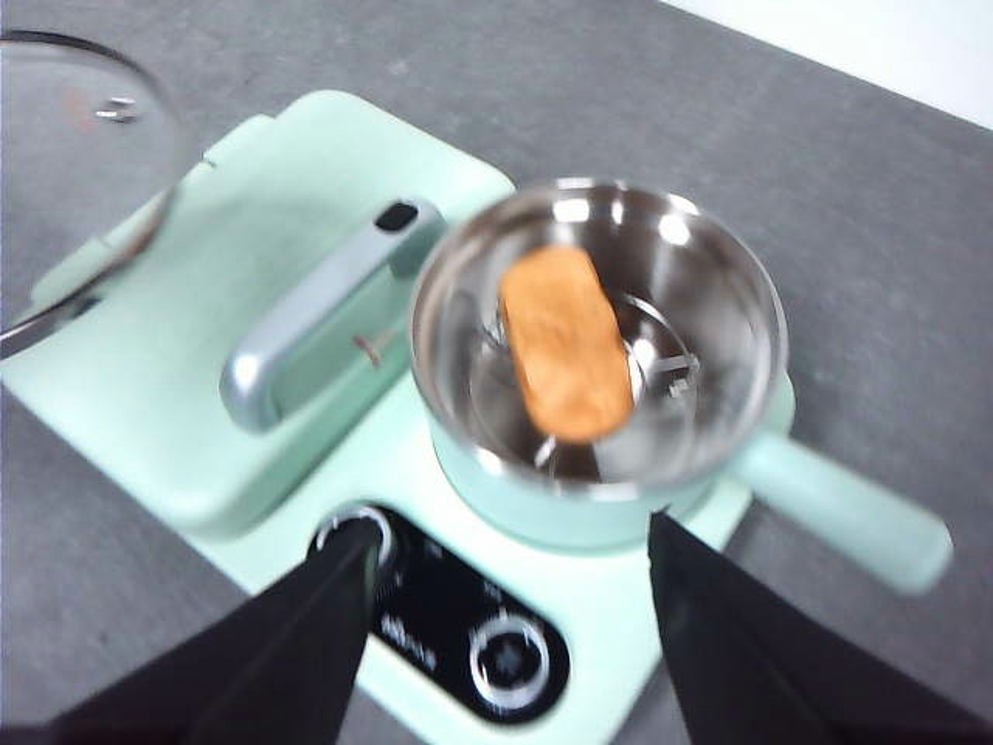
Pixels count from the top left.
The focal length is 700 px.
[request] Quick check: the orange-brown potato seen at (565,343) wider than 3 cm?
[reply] Yes
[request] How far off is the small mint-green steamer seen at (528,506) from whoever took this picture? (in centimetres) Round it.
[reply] 28
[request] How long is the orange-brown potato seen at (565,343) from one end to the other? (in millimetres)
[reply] 89
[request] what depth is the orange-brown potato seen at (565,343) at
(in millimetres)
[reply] 288
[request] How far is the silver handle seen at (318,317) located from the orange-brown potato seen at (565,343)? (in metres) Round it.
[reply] 0.11
